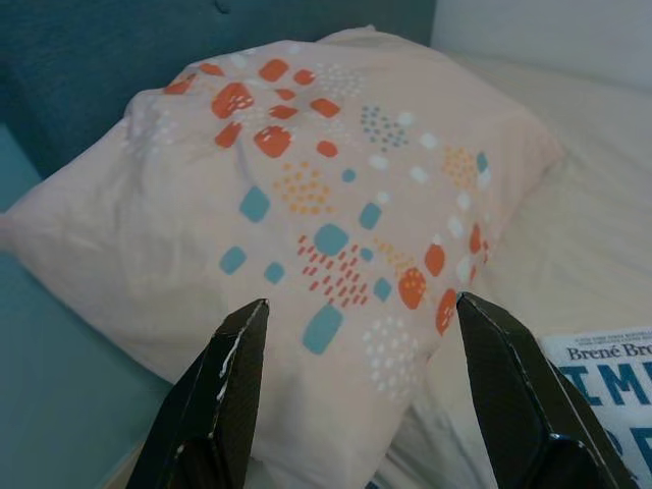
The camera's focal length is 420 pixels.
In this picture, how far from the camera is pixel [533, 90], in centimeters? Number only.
84.0
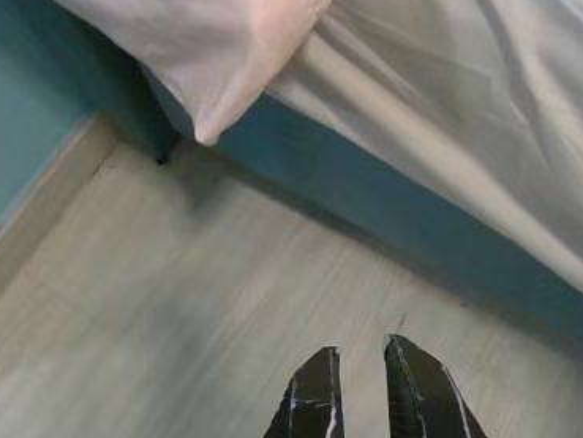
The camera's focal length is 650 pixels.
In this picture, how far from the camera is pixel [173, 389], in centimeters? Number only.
75.5
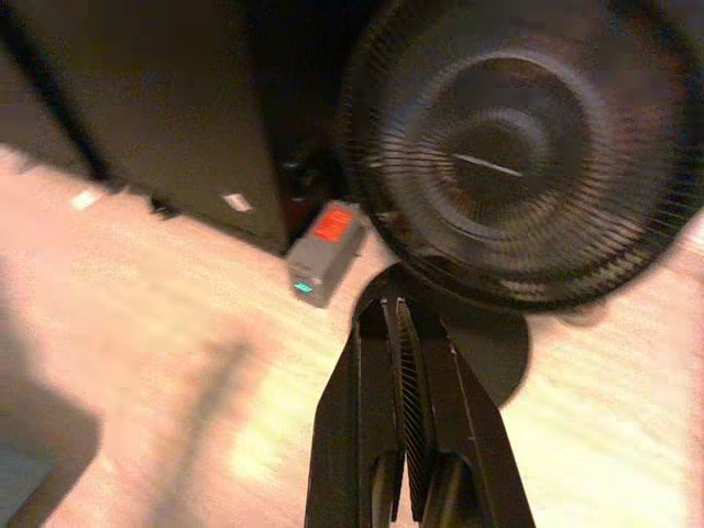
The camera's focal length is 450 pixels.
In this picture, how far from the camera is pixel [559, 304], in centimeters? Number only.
44.7
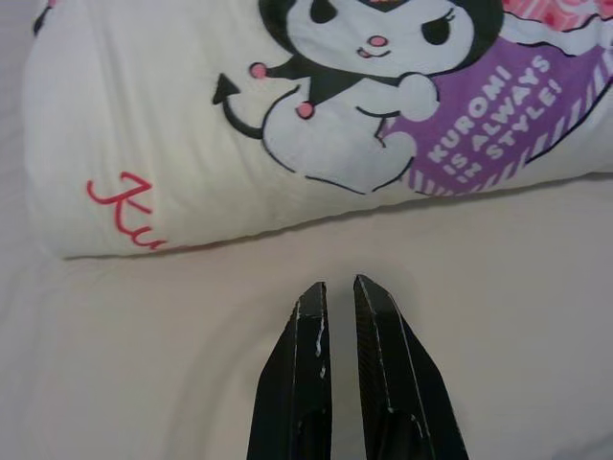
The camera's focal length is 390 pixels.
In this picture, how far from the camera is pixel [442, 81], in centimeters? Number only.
21.0
